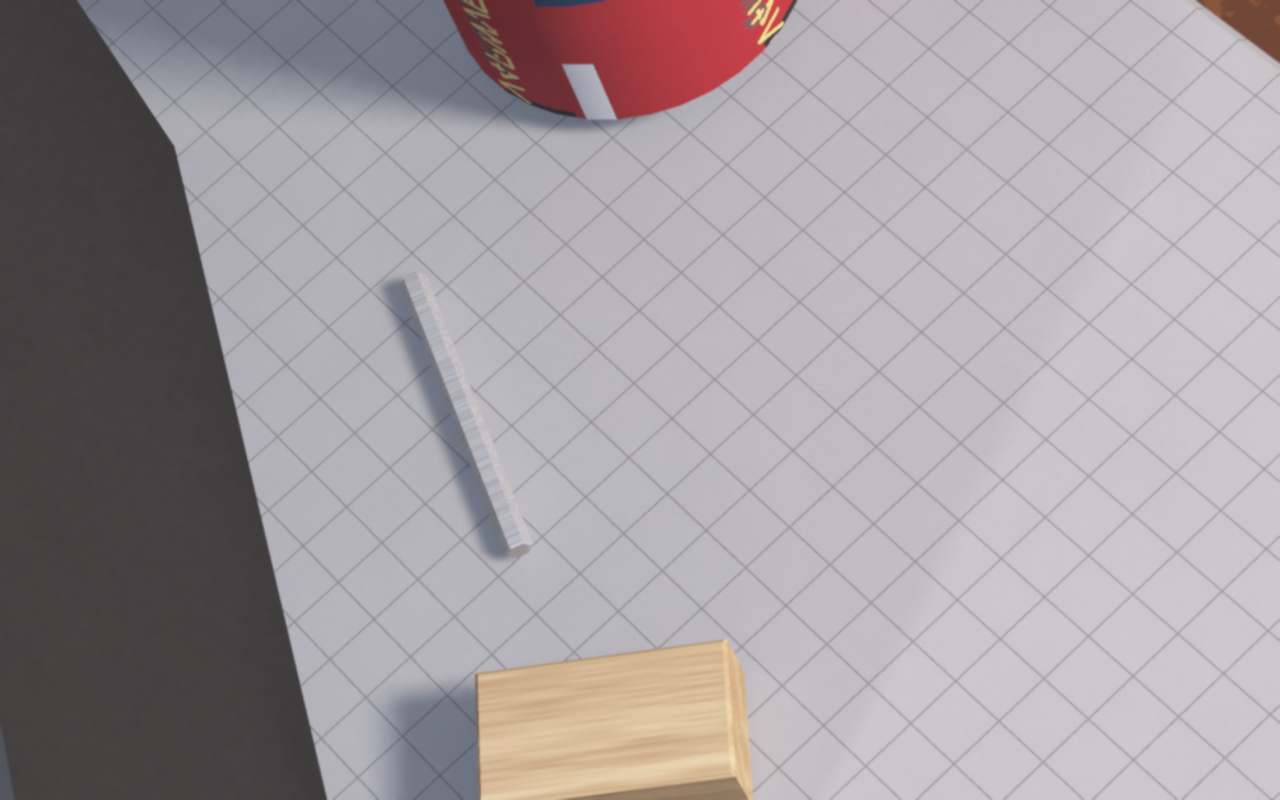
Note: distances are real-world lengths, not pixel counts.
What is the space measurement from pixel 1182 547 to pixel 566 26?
14.2 centimetres

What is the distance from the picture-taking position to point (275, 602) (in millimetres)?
602

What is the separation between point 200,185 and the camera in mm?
653

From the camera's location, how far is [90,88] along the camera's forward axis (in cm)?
59.8

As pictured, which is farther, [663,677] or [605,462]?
[605,462]

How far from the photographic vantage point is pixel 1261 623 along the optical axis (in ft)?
1.85

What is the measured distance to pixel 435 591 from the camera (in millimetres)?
602

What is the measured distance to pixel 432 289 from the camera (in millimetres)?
630

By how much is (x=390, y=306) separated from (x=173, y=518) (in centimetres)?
9.7

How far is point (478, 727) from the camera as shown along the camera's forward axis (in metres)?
0.57

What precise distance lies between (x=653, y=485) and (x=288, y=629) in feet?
0.23

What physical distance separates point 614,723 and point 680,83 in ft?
0.42

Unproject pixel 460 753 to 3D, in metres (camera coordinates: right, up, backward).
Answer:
(-0.031, -0.061, -0.586)

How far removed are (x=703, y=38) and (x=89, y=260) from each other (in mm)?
128

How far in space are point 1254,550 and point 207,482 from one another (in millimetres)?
178

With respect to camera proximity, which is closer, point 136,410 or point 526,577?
point 136,410

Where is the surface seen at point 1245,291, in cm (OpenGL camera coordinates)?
(10.6, 1.9, -59.2)

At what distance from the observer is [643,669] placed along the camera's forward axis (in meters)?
0.57

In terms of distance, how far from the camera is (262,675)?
57.1cm

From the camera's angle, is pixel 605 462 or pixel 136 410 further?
pixel 605 462

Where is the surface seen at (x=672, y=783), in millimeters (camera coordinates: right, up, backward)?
(5, -63, -558)
